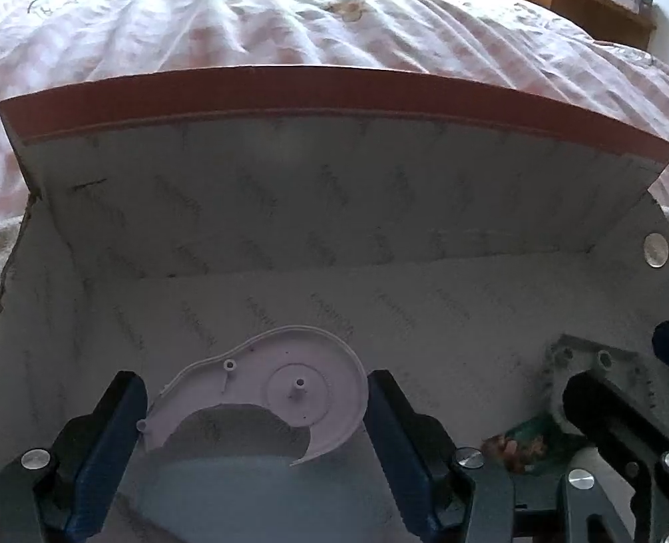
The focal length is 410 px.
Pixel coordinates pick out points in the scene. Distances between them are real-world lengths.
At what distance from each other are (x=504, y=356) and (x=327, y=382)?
0.09 meters

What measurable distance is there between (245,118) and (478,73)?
286mm

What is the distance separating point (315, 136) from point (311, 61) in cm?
19.1

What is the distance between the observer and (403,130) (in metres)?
0.12

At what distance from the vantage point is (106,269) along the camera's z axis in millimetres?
140

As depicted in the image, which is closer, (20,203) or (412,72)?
(412,72)

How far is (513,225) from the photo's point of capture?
174 mm

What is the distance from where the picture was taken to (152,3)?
13.65 inches

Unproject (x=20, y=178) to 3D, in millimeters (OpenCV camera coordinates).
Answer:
(-196, -61, 199)

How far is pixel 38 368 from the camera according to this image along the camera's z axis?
99mm

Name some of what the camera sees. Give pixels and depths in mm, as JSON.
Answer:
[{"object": "bed", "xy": [188, 23], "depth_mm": 285}, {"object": "pale lilac shell", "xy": [295, 390], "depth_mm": 115}]

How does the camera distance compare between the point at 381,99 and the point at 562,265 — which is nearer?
the point at 381,99

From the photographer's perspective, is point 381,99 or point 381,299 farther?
point 381,299

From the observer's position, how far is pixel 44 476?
58 mm

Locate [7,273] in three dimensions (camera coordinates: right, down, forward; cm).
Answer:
(-9.1, 0.1, 8.8)

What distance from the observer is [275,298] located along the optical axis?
0.16 meters

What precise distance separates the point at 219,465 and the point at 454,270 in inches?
5.09

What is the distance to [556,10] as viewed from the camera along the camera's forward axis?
5.446 feet
